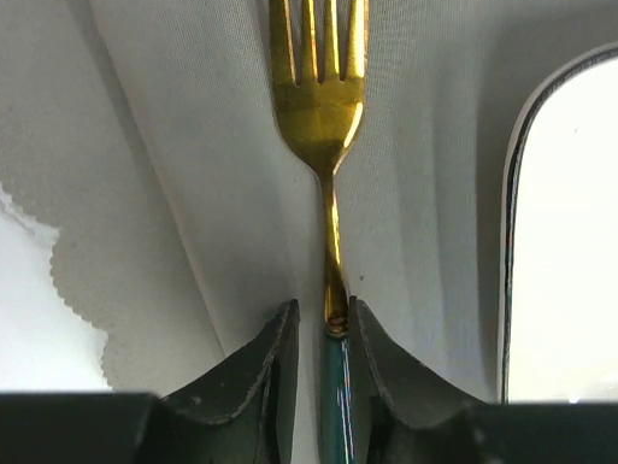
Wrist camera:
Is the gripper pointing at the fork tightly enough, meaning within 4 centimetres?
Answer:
no
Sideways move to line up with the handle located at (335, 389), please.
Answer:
0.4 centimetres right or so.
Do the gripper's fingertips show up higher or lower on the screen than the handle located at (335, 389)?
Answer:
In the photo, the gripper's fingertips appear higher than the handle located at (335, 389).
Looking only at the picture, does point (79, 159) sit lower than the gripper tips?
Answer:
No.
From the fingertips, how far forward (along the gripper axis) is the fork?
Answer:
2.5 centimetres in the pointing direction.
